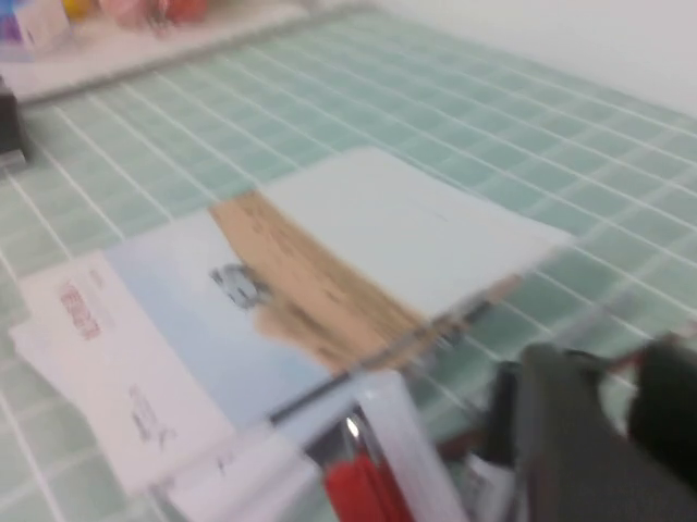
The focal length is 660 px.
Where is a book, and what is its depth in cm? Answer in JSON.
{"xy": [185, 331], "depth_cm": 40.8}
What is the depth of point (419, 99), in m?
0.664
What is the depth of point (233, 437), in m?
0.335
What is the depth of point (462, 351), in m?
0.385
